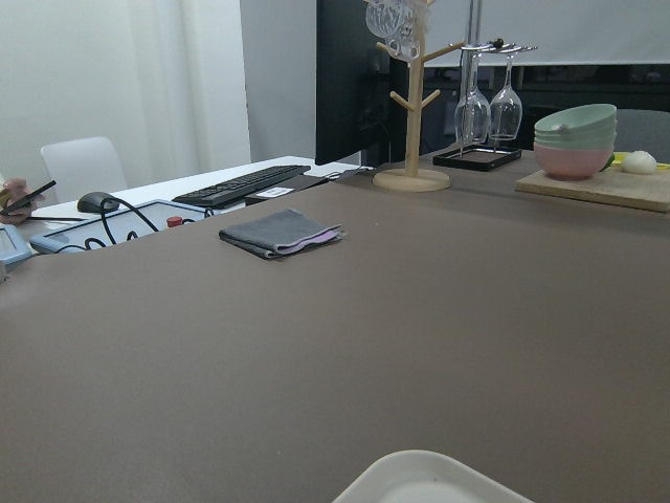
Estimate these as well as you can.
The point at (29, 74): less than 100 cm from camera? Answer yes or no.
No.
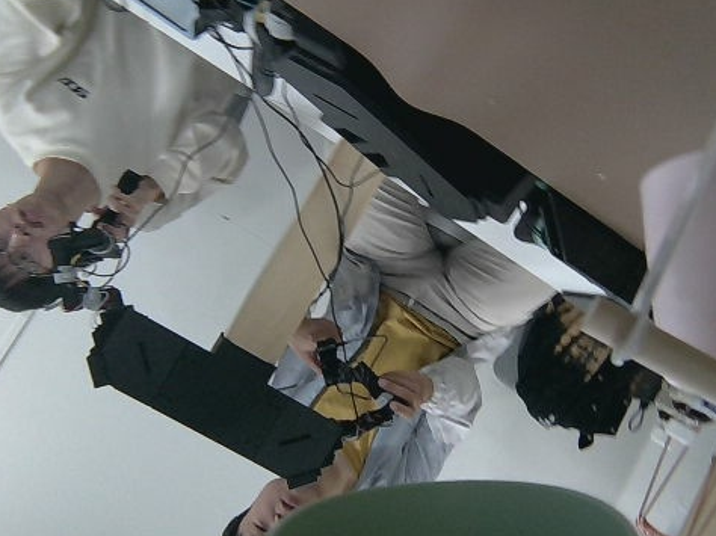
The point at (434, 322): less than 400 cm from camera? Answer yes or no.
Yes.
